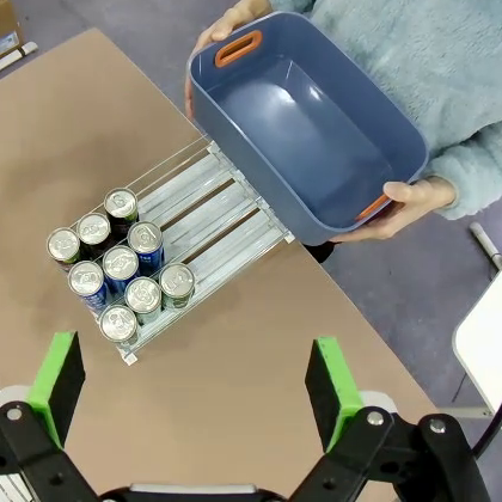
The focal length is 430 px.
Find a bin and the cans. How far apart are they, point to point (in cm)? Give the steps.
Bin: pixel (302, 120), depth ~ 62.5 cm
Cans: pixel (117, 269), depth ~ 60.8 cm
Difference in the image plane ~ 35.4 cm
Depth difference = 62.5 - 60.8 = 1.7 cm
Distance = sqrt(difference in the image plane**2 + depth difference**2) = sqrt(35.4**2 + 1.7**2) = 35.4 cm
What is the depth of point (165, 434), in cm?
66.1
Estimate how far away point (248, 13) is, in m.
0.599
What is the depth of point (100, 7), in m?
2.125
